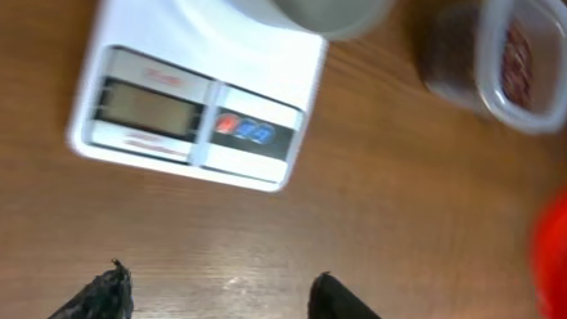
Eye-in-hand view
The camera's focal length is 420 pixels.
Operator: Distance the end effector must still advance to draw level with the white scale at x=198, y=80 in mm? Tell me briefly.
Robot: Approx. 171 millimetres.
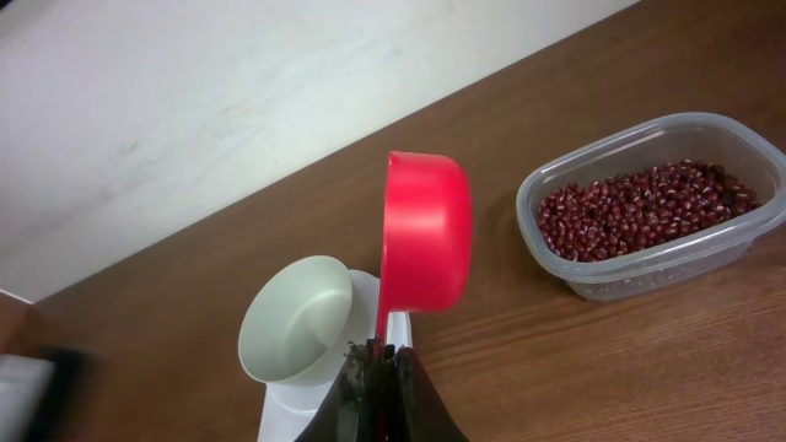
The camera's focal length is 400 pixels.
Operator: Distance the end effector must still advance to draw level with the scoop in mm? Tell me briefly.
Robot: Approx. 15 millimetres.
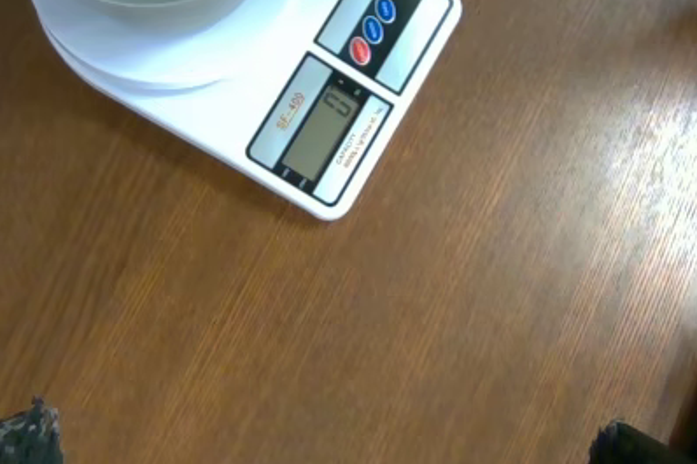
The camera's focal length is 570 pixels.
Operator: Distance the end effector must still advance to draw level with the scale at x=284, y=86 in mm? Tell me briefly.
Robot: Approx. 239 millimetres.
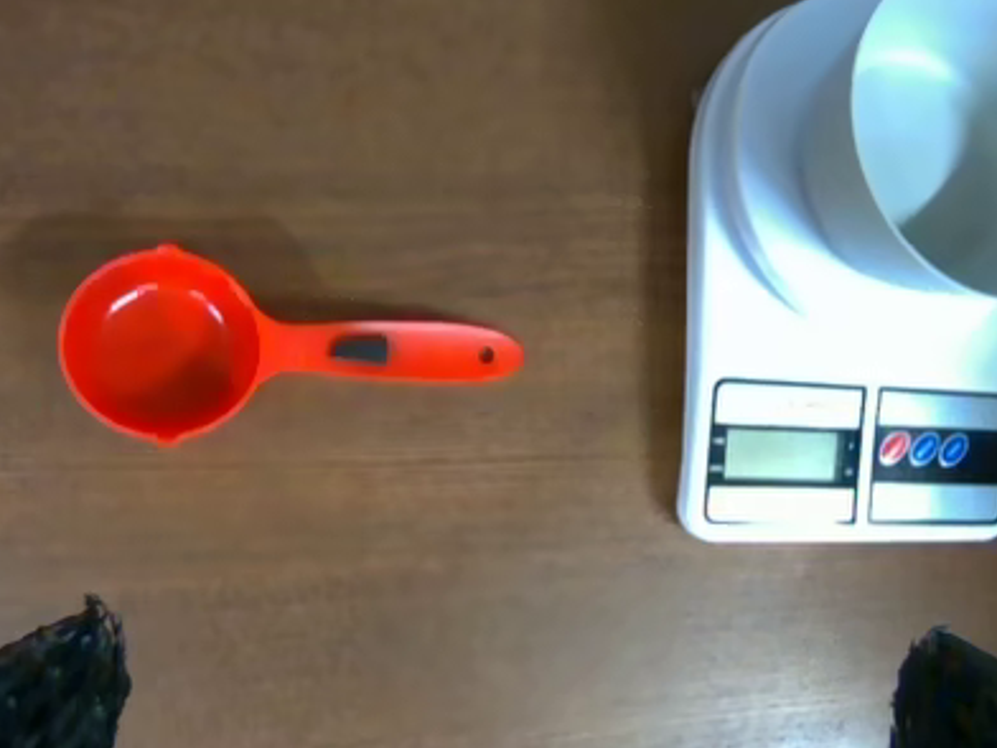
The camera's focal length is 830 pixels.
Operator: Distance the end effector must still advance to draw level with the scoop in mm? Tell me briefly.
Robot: Approx. 182 millimetres.
